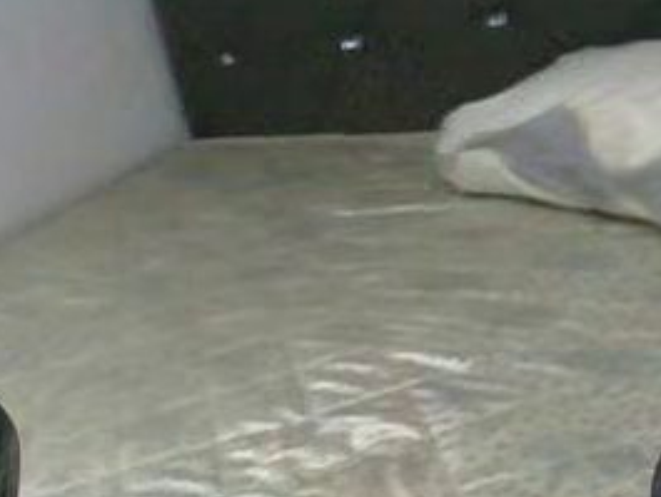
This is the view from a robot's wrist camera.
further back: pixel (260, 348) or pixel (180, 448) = pixel (260, 348)
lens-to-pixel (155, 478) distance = 89 centimetres
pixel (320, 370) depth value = 102 centimetres
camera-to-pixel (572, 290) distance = 108 centimetres
